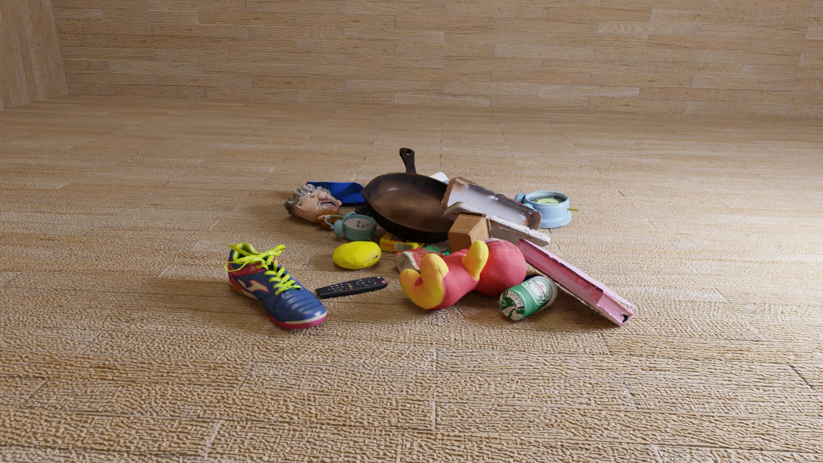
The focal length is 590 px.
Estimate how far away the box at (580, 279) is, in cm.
99.6
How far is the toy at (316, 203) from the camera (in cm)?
135.2
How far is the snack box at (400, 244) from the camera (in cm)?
124.8
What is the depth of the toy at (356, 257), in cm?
112.8
